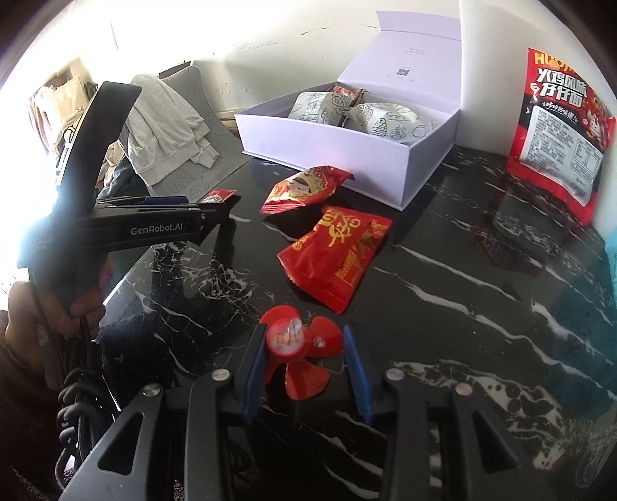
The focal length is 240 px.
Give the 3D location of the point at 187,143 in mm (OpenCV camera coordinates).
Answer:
(-416, -430, 672)

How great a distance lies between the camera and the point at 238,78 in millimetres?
677

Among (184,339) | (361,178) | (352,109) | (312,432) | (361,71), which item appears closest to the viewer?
(312,432)

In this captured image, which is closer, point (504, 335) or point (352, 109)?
point (504, 335)

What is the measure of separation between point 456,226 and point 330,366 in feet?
0.494

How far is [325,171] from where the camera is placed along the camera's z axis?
0.186 m

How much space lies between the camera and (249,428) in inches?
4.08

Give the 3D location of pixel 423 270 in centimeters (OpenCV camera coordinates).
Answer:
(8.0, 0.2, 14.9)

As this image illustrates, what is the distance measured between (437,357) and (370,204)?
0.436 ft

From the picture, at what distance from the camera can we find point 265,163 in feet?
0.853

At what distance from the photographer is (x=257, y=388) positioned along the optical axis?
81 mm

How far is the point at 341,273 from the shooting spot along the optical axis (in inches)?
5.55

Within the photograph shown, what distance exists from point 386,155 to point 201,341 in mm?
184

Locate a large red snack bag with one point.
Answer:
[559,127]

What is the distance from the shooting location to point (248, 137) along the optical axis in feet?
0.835

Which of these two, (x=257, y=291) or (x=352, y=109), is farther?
(x=352, y=109)

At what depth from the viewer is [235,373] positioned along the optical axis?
7.9 centimetres

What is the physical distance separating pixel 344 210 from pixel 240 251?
0.280 feet

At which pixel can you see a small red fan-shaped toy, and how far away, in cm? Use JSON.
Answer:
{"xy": [297, 349], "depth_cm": 10.2}
